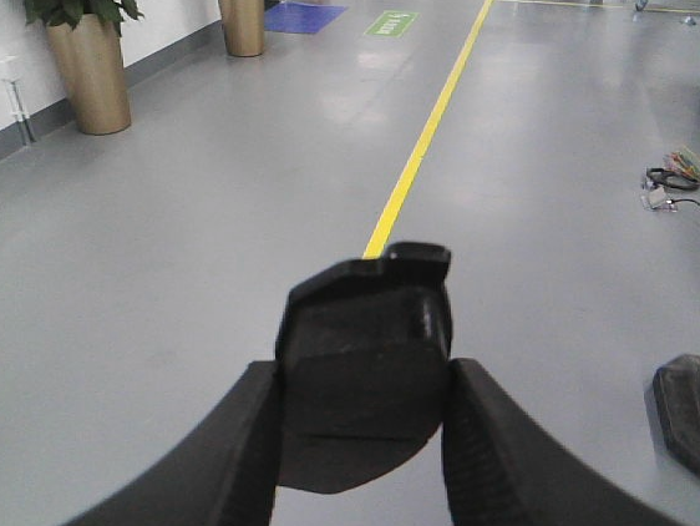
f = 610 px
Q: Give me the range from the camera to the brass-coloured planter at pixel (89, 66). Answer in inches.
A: 106.4in
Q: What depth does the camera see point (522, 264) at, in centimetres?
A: 199.5cm
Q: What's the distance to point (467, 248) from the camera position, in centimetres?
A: 206.9cm
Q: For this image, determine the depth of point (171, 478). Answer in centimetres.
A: 8.5cm
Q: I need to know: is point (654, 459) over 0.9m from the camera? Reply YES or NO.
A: YES
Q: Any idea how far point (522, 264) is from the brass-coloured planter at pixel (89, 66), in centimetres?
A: 202.7cm
